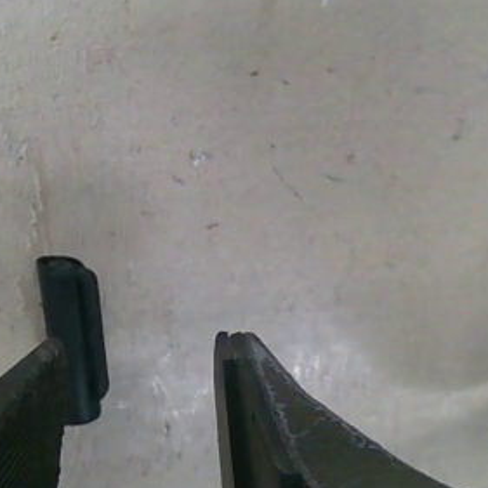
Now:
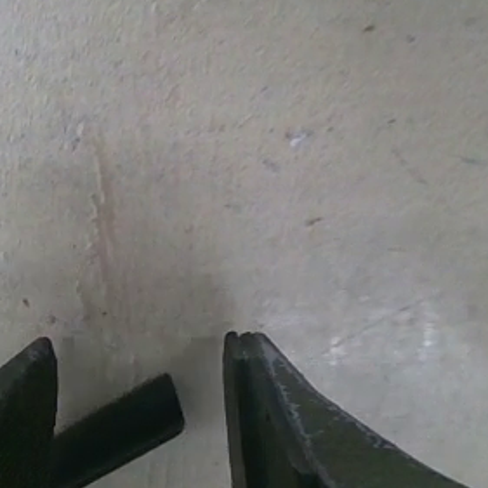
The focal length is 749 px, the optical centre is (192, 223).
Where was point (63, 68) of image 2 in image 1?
[10, 99]
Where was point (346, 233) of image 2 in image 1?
[238, 236]
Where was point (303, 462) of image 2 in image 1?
on the gripper
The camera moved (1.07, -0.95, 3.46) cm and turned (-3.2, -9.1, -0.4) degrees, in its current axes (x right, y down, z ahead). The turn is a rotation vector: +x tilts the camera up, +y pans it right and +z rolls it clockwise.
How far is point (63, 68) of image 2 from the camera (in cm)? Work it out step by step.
In image 1: (10, 99)
Lens distortion: small
Without the rotation = (10, 99) rotated by (3.2, 9.1, 0.4) degrees = (132, 58)
Shift in x = 132 - 63 = 69 px
Pixels from centre = 132 - 192 = -60 px
Depth = (focal length * move right - pixels from centre * move ahead) / shift = (749 * 1.07 - (-60) * 3.46) / 69 = (801.43 - (-207.6)) / 69 = 1009.03 / 69 = 14.6 cm
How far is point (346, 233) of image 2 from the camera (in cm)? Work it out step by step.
In image 1: (238, 236)
Lens distortion: small
Without the rotation = (238, 236) rotated by (3.2, 9.1, 0.4) degrees = (360, 195)
Shift in y = 195 - 233 = -38 px
Pixels from centre = 195 - 223 = -28 px
Depth = (focal length * move down - pixels from centre * move ahead) / shift = (749 * (-0.95) - (-28) * 3.46) / (-38) = (-711.55 - (-96.88)) / (-38) = -614.67 / (-38) = 16.2 cm
